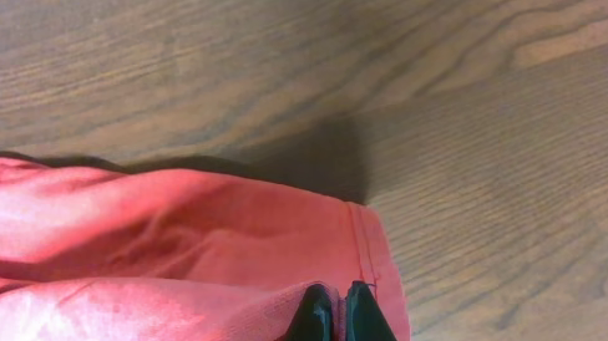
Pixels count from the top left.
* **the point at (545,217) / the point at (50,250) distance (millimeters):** 363
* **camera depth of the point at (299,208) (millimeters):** 292
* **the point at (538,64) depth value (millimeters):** 298
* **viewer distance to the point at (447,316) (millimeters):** 280
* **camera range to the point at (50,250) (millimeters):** 309
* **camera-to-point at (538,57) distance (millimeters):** 299
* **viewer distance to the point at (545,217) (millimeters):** 283
